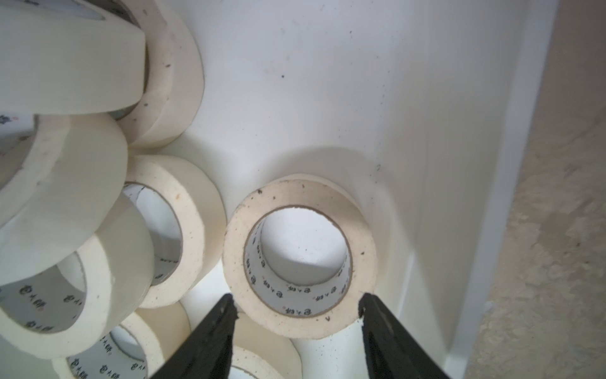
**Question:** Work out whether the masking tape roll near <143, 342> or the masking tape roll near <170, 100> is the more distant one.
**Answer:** Seen from the camera, of the masking tape roll near <143, 342> and the masking tape roll near <170, 100> the further one is the masking tape roll near <143, 342>.

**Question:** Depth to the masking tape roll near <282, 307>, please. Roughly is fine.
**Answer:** The range from the camera to the masking tape roll near <282, 307> is 17 centimetres.

